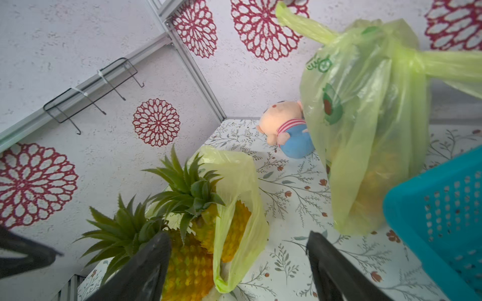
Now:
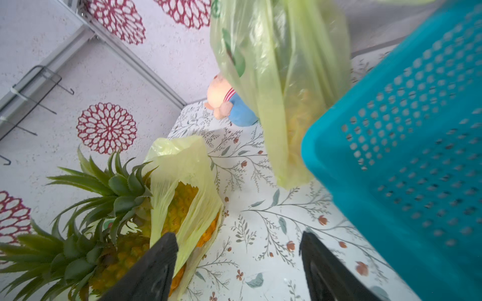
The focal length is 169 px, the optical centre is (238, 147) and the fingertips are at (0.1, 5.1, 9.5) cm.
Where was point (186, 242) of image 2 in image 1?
[244, 261]
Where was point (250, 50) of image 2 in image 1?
[353, 108]
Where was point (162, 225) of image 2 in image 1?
[225, 235]
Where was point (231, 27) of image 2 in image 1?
[339, 85]
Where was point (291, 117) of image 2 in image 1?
[369, 172]
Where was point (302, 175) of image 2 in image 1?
[359, 226]
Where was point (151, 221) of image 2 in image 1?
[215, 228]
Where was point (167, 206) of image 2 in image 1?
[231, 218]
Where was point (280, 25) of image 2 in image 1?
[390, 98]
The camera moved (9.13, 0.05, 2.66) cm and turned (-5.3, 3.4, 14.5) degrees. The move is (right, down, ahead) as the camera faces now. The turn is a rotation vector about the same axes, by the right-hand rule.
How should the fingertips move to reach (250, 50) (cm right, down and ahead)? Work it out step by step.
In image 1: (353, 108)
Lens distortion: small
With the camera's turn undone = (353, 108) rotated by (5.3, -3.4, -14.5) degrees = (327, 66)
Shift in x = 327 - 250 = 77 px
Pixels from centre = 327 - 238 = 89 px
Depth = (focal length * move right - pixels from centre * move ahead) / shift = (169 * 9.13 - 89 * 2.66) / 77 = (1542.97 - 236.74) / 77 = 1306.23 / 77 = 17.0 cm
Right of the camera ≈ 1.2 cm
Down from the camera ≈ -9.2 cm
From the fingertips = (right, down, depth) - fingertips = (1.2, -9.2, 17.0) - (0.1, 5.1, 9.5) = (1.1, -14.3, 7.5) cm
Between the fingers? no
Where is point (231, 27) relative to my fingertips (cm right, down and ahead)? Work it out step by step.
In image 1: (339, 85)
Lens distortion: small
With the camera's turn undone = (339, 85) rotated by (5.3, -3.4, -14.5) degrees = (309, 46)
Shift in x = 309 - 231 = 78 px
Pixels from centre = 309 - 238 = 71 px
Depth = (focal length * move right - pixels from centre * move ahead) / shift = (169 * 9.13 - 71 * 2.66) / 78 = (1542.97 - 188.86) / 78 = 1354.11 / 78 = 17.4 cm
Right of the camera ≈ -0.7 cm
Down from the camera ≈ -11.6 cm
From the fingertips = (right, down, depth) - fingertips = (-0.7, -11.6, 17.4) - (0.1, 5.1, 9.5) = (-0.8, -16.7, 7.9) cm
Between the fingers? no
